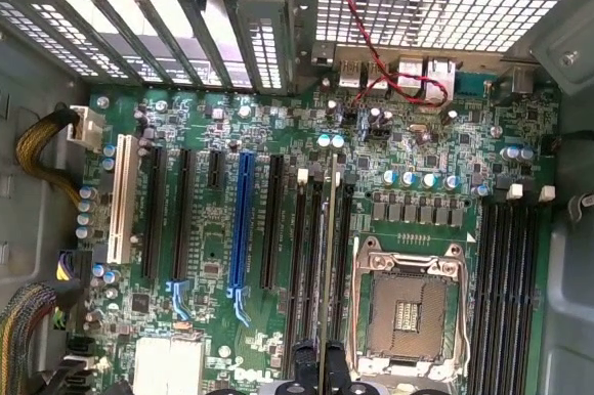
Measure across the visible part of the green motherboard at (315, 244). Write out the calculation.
Physical span: about 30.9 cm
Endpoints: (93, 253), (549, 236)
Apparent span = sqrt((549 - 93)^2 + (253 - 236)^2) = 456 px
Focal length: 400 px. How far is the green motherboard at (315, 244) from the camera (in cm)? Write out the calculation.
Depth = focal length * physical span / apparent span = 400 * 30.9 / 456 = 27.1 cm
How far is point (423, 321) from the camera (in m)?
0.269
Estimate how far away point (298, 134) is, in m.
0.276
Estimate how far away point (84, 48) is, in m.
0.228
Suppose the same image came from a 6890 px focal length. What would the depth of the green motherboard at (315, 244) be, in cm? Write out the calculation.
Depth = focal length * physical span / apparent span = 6890 * 30.9 / 456 = 466.9 cm
